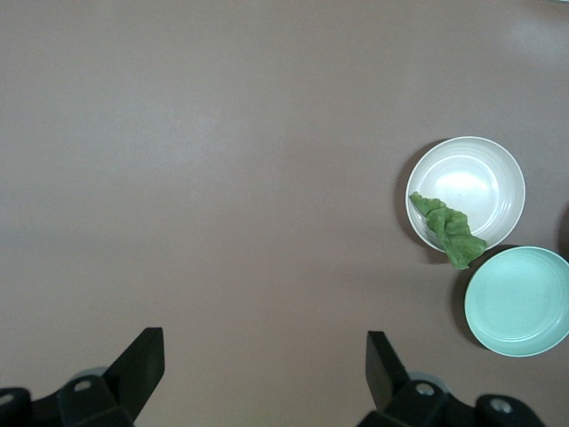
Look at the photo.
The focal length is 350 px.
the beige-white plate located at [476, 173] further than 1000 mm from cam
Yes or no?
no
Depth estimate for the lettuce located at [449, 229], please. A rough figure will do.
about 571 mm
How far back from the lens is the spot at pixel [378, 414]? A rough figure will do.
about 87 mm
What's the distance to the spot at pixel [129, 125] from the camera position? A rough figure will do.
about 588 mm
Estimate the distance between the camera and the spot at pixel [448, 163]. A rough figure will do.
about 580 mm
